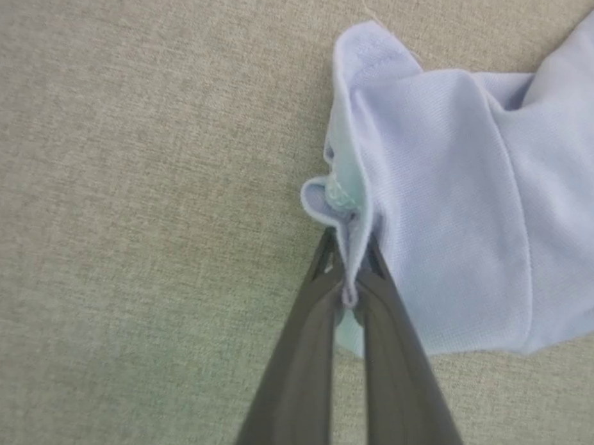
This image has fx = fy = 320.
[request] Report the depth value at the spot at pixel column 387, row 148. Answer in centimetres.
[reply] approx. 12.2cm
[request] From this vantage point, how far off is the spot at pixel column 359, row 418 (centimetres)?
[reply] approx. 12.7cm
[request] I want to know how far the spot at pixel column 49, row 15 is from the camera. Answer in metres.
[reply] approx. 0.126m
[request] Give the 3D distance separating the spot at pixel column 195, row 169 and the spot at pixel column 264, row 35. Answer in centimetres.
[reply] approx. 6.5cm
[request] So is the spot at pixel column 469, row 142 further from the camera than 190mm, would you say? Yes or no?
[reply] no
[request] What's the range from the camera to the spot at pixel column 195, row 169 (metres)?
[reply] approx. 0.124m
